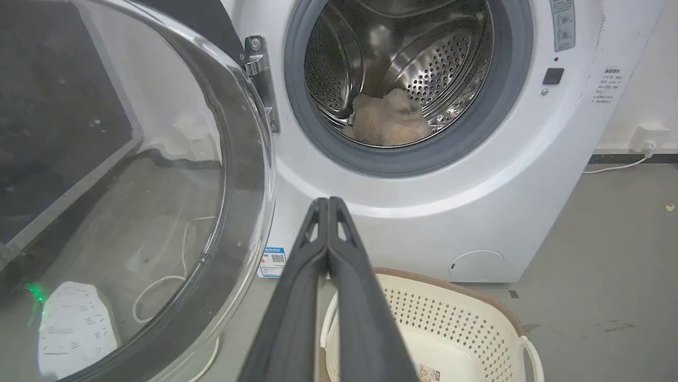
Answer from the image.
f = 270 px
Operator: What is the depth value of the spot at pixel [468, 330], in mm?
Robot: 519 millimetres
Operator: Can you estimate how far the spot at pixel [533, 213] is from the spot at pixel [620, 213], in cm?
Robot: 61.1 centimetres
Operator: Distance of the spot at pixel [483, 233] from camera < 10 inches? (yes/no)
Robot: No
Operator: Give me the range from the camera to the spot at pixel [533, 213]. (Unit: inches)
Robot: 19.7 inches
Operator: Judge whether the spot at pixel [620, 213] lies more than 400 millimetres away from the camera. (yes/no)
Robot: Yes
